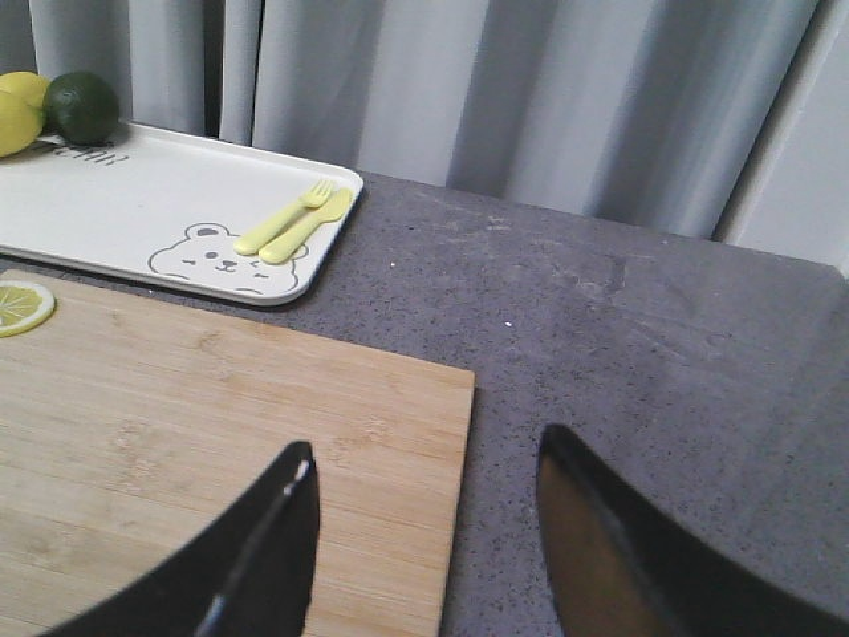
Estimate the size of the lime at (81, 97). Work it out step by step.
Actual size ≈ 6.8 cm
Edge pixels: (81, 72), (81, 143)
Size in the image = 143 − 72 = 71 px
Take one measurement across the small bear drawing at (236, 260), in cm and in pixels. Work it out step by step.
Actual size ≈ 10.5 cm
Edge pixels: (172, 244), (296, 275)
Size in the image = √((296 − 172)² + (275 − 244)²) = 128 px
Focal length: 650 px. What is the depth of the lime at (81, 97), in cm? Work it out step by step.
Depth = focal length × actual size ÷ size in the image = 650 × 6.8 ÷ 71 = 62.3 cm
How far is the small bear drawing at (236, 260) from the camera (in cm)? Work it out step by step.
Depth = focal length × actual size ÷ size in the image = 650 × 10.5 ÷ 128 = 53.3 cm
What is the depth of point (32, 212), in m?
0.534
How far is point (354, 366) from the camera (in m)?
0.420
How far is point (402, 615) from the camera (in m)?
0.287
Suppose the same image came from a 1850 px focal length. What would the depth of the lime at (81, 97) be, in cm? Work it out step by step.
Depth = focal length × actual size ÷ size in the image = 1850 × 6.8 ÷ 71 = 177.2 cm
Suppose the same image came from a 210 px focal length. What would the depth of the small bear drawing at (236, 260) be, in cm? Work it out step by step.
Depth = focal length × actual size ÷ size in the image = 210 × 10.5 ÷ 128 = 17.2 cm
